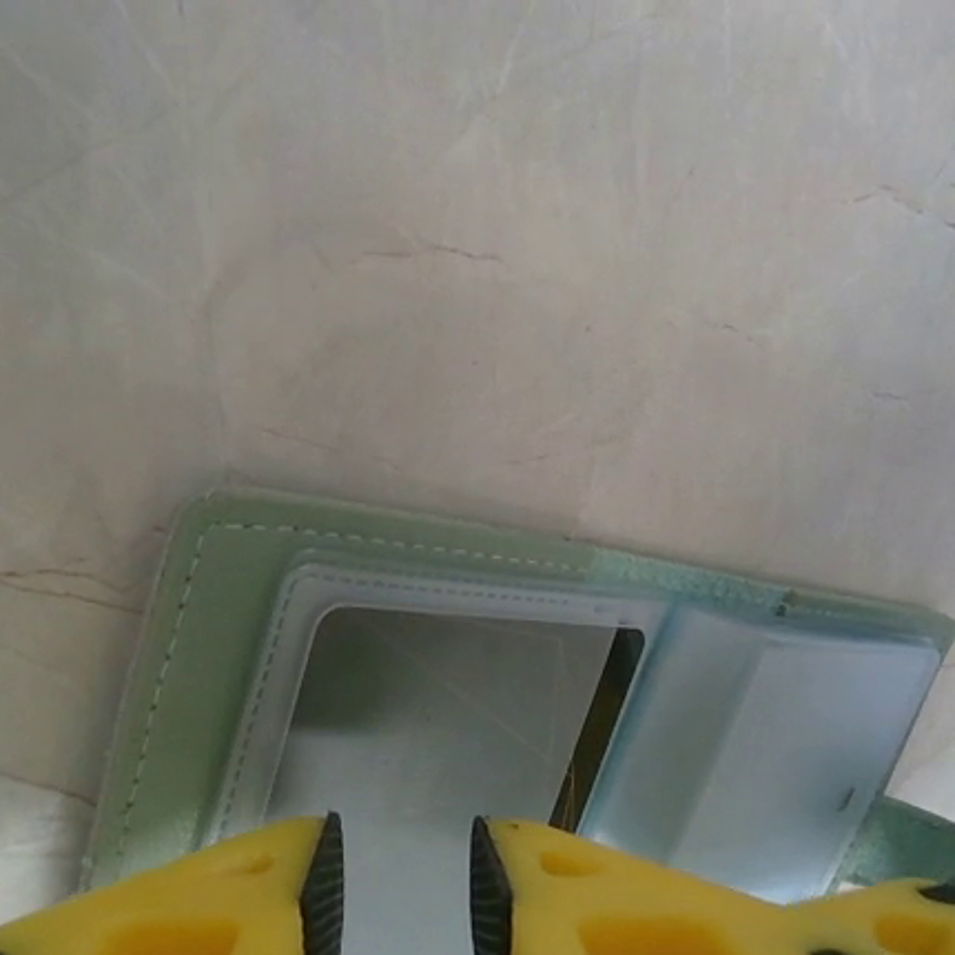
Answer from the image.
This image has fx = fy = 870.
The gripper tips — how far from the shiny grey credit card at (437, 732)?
0.8 inches.
